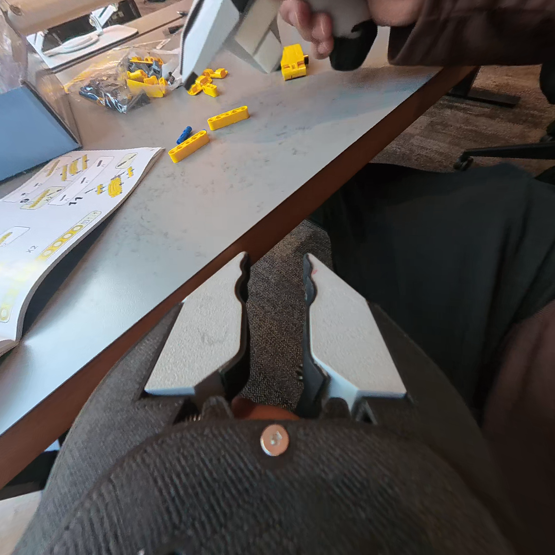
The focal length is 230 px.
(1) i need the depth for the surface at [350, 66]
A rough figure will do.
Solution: 21 centimetres, roughly.
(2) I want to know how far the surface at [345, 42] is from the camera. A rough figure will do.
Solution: Depth: 20 centimetres.
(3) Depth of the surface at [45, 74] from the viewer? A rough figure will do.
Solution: 27 centimetres.
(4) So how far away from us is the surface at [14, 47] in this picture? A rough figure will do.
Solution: 23 centimetres, roughly.
